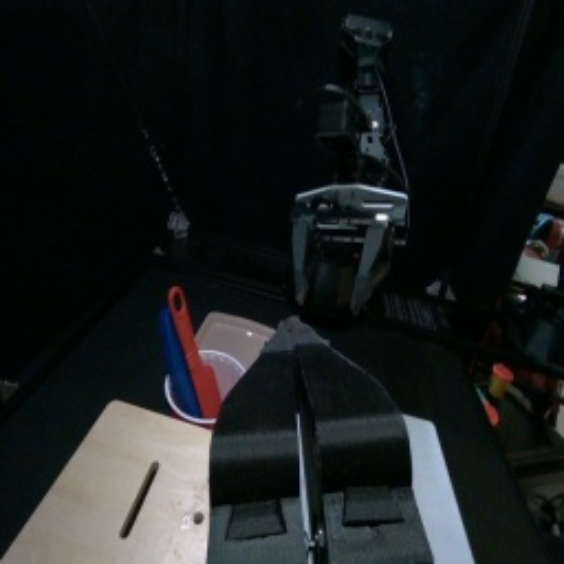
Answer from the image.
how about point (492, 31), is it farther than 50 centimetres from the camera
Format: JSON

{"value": true}

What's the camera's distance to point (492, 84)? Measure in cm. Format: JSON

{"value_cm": 77.6}

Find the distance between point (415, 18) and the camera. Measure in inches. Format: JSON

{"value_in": 30.1}

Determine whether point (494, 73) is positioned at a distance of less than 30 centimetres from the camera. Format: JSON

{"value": false}

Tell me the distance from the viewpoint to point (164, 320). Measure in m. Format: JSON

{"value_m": 0.432}

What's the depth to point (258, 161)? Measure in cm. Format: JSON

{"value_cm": 91.3}

